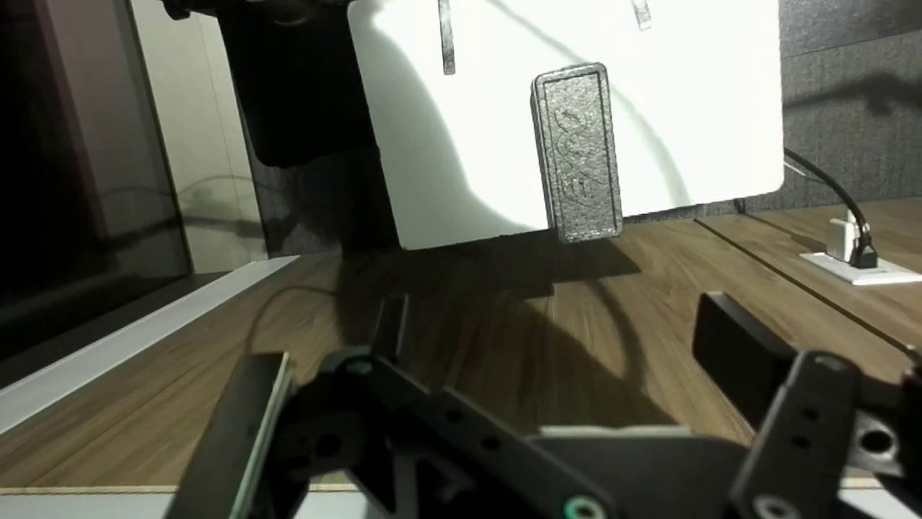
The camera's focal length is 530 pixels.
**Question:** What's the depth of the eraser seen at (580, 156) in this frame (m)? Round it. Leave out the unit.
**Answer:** 0.41

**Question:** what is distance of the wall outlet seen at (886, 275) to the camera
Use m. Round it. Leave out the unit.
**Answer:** 0.67

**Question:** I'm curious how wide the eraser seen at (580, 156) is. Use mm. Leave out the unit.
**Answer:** 58

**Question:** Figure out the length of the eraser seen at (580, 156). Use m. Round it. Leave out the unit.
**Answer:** 0.13

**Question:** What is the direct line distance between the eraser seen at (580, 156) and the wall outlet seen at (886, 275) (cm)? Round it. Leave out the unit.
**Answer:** 53

